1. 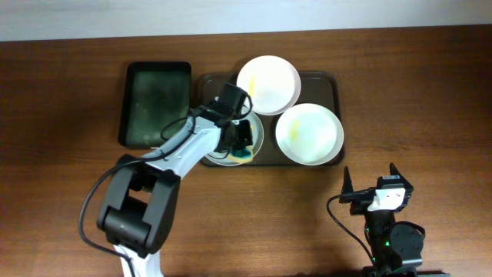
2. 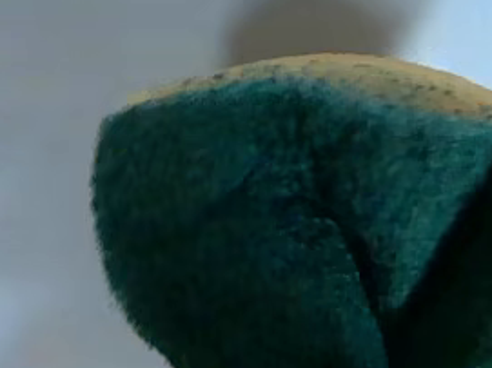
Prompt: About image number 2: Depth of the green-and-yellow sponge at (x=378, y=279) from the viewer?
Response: 3.0 inches

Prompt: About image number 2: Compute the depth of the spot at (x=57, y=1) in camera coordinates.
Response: 4.0 inches

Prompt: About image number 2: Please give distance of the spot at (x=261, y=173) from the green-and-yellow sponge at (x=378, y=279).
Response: 0.8 inches

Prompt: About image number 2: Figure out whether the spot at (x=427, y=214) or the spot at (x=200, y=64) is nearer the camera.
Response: The spot at (x=427, y=214)

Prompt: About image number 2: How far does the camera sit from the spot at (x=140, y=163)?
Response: 3.1 inches

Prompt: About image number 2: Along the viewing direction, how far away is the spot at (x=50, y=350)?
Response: 4.6 inches

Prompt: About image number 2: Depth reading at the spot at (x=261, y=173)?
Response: 3.0 inches

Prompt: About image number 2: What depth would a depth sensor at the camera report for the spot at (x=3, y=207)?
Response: 4.3 inches

